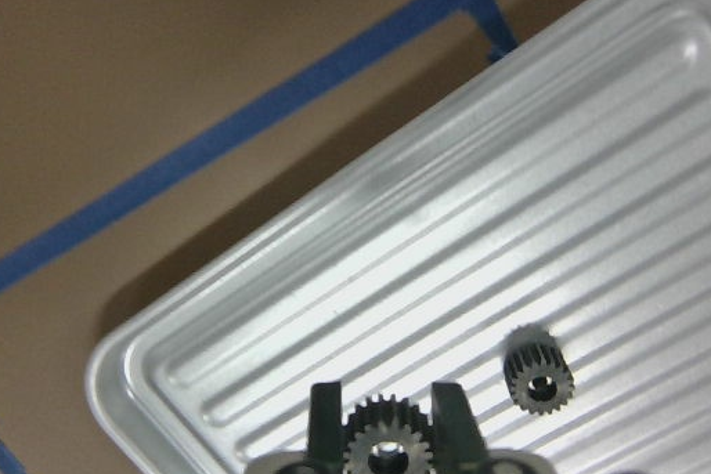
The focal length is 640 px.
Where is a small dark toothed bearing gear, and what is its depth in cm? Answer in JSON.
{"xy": [386, 430], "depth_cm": 13.5}
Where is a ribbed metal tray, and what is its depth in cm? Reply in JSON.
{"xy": [587, 192], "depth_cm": 20.6}
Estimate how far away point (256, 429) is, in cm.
24.0
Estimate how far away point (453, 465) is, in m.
0.117
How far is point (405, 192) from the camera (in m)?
0.210
